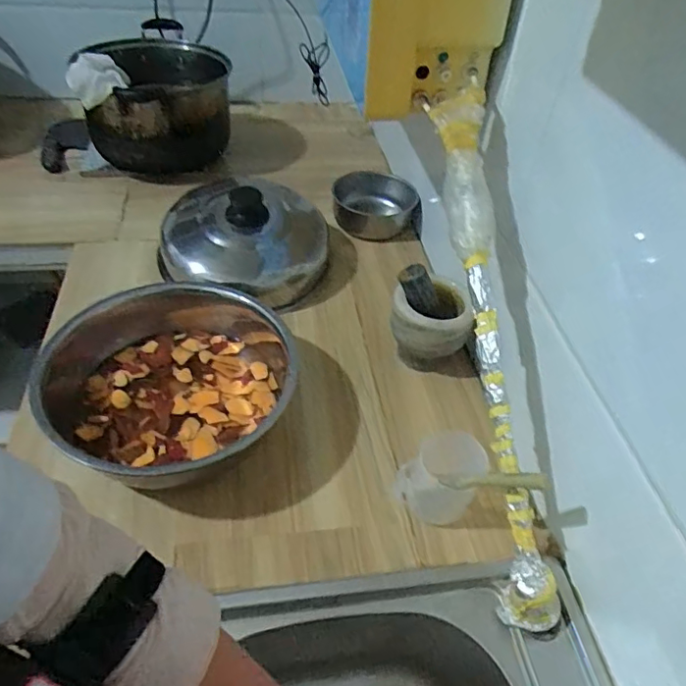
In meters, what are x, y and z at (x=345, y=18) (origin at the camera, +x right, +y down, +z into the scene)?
(0.006, -0.680, 1.159)

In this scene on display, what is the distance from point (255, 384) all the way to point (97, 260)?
16.88 inches

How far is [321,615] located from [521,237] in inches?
17.60

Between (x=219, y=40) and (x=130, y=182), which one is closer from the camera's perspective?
(x=130, y=182)

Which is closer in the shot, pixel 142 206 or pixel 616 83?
pixel 616 83

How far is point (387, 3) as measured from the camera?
572 millimetres

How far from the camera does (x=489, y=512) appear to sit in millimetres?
623

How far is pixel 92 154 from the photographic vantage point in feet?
3.611

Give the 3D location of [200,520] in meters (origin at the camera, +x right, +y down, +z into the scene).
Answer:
(-0.150, 0.187, 0.584)

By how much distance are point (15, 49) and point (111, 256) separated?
0.716 m

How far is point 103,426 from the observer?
0.630 meters

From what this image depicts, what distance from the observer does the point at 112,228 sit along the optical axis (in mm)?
941

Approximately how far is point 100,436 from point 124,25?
0.998 metres

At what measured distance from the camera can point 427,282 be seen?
68.8 centimetres

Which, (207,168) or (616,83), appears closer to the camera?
(616,83)

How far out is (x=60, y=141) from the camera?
1.116 metres

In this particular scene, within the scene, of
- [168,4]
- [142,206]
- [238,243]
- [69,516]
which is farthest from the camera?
[168,4]

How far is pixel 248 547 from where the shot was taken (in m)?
0.576

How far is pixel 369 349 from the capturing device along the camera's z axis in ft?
2.538

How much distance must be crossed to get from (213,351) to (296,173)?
0.530 m

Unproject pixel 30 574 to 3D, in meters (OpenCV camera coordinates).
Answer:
(-0.157, 0.117, 0.280)

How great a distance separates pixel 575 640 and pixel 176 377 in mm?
512

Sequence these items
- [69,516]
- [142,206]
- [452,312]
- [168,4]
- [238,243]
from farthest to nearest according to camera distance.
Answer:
[168,4] → [142,206] → [238,243] → [452,312] → [69,516]
